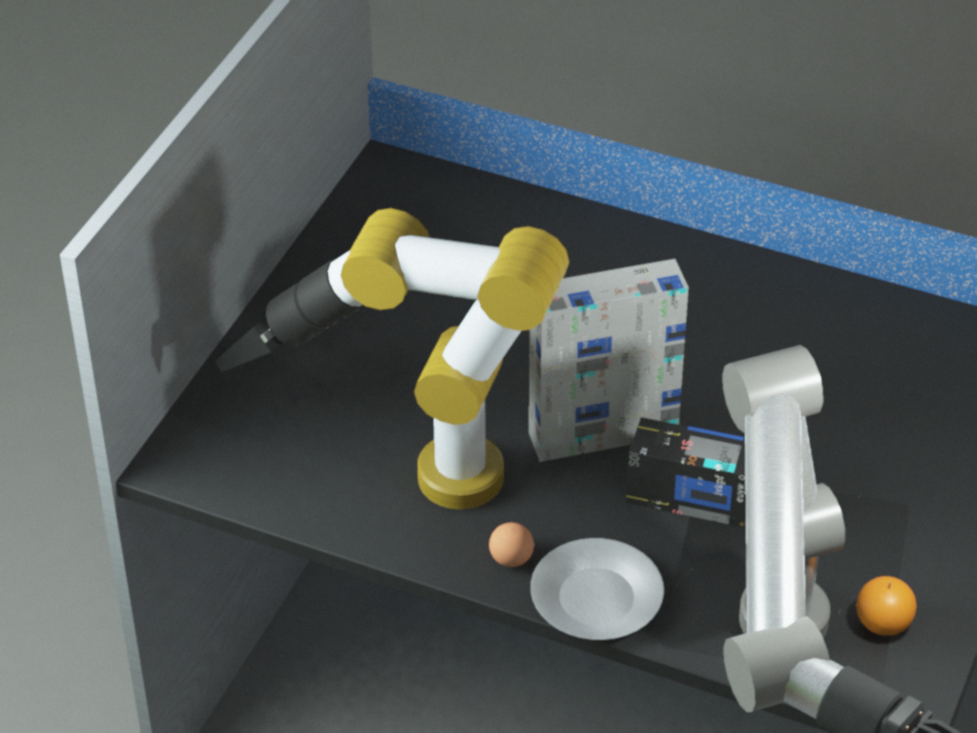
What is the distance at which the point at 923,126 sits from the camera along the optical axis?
16.057ft

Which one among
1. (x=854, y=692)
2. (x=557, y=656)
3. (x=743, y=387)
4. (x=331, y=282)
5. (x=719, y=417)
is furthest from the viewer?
(x=557, y=656)

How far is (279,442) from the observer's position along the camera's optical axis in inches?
131.34

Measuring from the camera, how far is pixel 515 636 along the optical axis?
3.963 meters

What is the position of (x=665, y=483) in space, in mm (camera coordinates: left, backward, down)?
(-230, -3205, 152)

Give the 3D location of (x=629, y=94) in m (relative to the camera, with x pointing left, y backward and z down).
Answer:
(-0.284, -4.971, -0.548)

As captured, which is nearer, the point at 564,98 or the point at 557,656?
the point at 557,656

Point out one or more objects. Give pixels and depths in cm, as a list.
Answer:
- plate [596,589]: 314.1 cm

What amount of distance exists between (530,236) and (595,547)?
443 mm

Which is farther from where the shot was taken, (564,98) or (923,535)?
(564,98)

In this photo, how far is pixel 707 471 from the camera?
3.168 m

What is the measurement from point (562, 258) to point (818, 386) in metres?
0.348

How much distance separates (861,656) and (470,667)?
0.991 metres

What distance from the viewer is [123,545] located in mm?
3367

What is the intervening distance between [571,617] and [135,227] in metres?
0.740

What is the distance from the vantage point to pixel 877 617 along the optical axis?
120.00 inches

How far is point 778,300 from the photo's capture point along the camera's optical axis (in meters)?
3.535

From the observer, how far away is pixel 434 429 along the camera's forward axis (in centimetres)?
321.1
